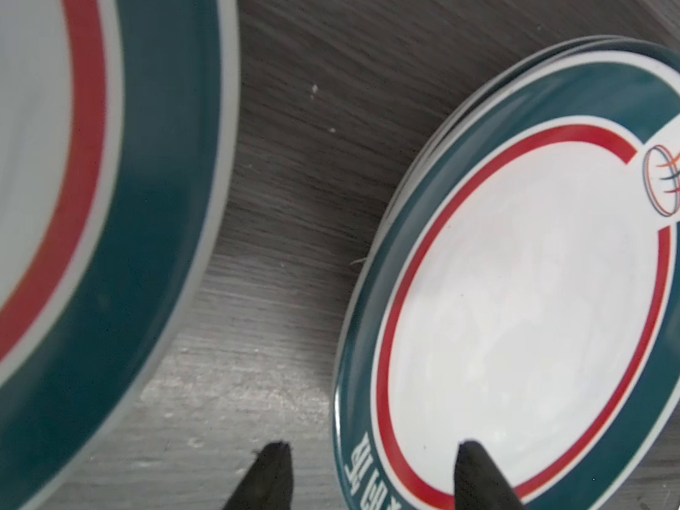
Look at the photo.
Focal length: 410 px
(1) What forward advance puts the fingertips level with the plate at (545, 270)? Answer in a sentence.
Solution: In the pointing direction, the distance still to close between the jaws and the plate at (545, 270) is 74 millimeters.
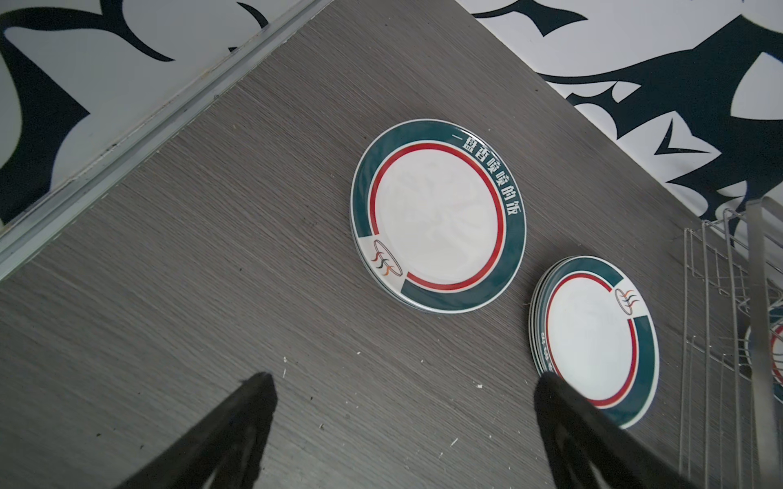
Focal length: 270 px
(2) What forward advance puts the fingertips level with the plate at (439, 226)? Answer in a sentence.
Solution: In the pointing direction, the distance still to close between the jaws and the plate at (439, 226) is 215 millimeters.
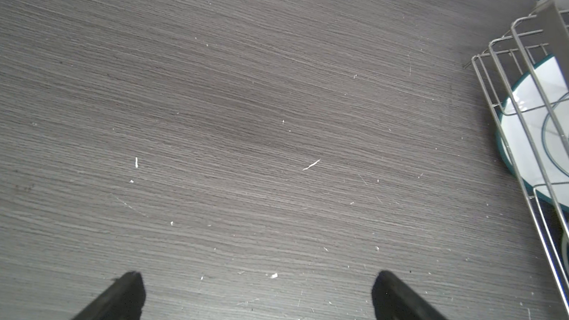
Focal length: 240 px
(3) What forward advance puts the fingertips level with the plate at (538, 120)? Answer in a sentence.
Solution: In the pointing direction, the distance still to close between the jaws and the plate at (538, 120) is 192 millimeters.
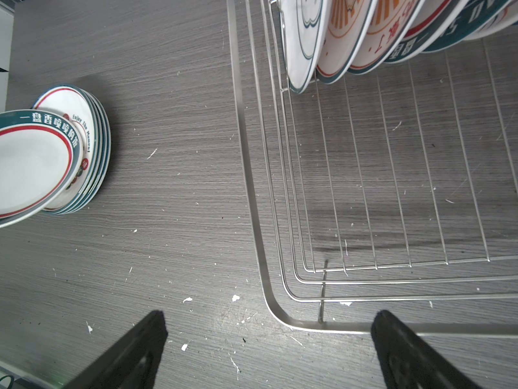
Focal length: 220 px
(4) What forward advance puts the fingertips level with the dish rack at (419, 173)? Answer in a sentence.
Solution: In the pointing direction, the distance still to close between the jaws and the dish rack at (419, 173) is 150 millimeters.
